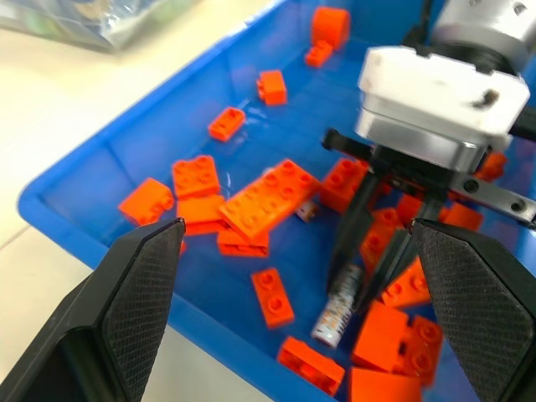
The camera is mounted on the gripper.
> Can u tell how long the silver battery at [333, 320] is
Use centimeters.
4.6 centimeters.
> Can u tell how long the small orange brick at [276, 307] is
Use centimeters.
3.0 centimeters.
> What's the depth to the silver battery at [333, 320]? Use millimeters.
168 millimeters.
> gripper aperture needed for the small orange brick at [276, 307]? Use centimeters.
1.5 centimeters.
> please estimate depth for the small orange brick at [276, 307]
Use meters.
0.175 meters.
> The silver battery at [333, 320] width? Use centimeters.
1.3 centimeters.
